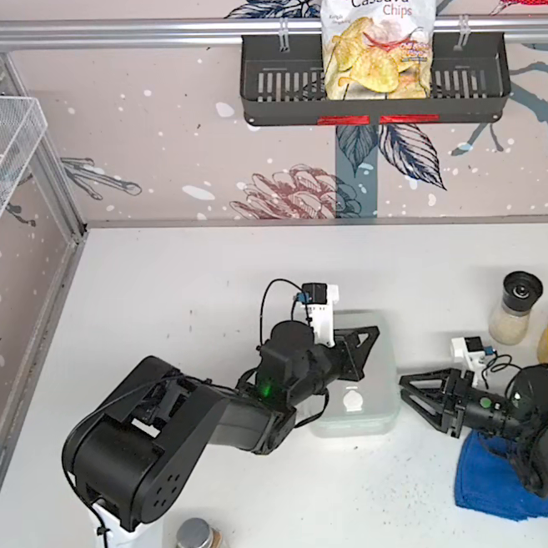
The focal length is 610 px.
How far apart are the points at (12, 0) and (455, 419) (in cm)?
90.8
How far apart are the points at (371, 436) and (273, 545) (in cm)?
20.9
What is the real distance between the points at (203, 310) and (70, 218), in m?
0.374
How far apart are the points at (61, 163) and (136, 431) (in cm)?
81.0
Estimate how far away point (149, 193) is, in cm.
122.8
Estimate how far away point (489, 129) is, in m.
1.150
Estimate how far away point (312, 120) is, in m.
0.925
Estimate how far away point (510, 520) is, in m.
0.851
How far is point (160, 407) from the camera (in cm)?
58.2
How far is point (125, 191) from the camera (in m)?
1.228
